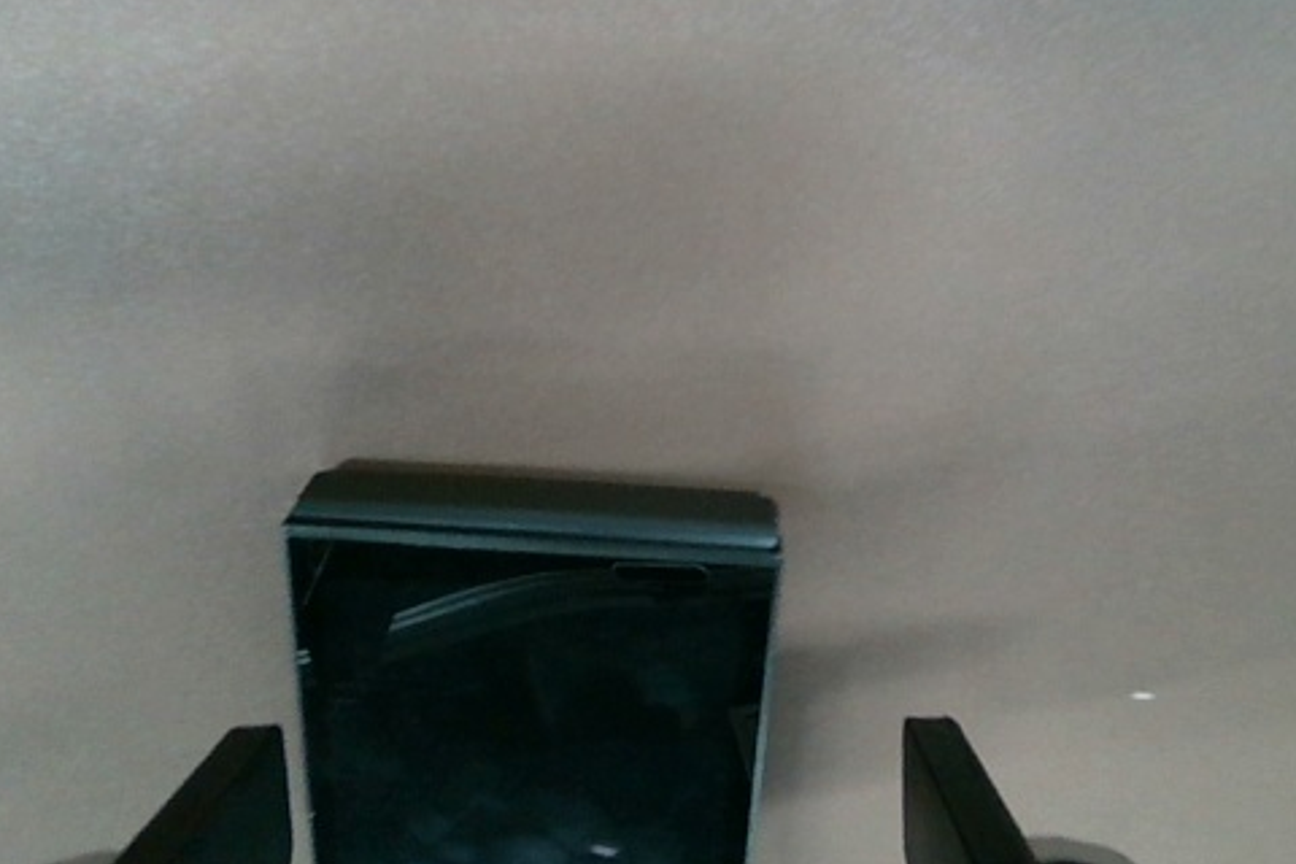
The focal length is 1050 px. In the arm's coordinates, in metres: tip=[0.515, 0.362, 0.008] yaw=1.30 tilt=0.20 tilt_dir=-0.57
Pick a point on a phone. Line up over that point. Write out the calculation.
Phone: pixel (530, 719)
Spot straight below the gripper: (596, 740)
Gap right in the picture ~ -0.008 m
Gap up in the picture ~ 0.008 m
Picture right, in the arm's axes = (cos(yaw), sin(yaw)) = (cos(1.30), sin(1.30)) = (0.267, 0.964)
Picture up, in the arm's axes = (-sin(yaw), cos(yaw)) = (-0.964, 0.267)
Move = gap right * picture right + gap up * picture up = -0.008 * (0.267, 0.964) + 0.008 * (-0.964, 0.267) = (-0.010, -0.006) m
Goal = tip + move = (0.515, 0.362) + (-0.010, -0.006) = (0.505, 0.356) m
Length of the move = sqrt((-0.010)**2 + (-0.006)**2) = 0.012 m
Lined up before the move (within 0.02 m)? 0.012 < 0.02, so yes
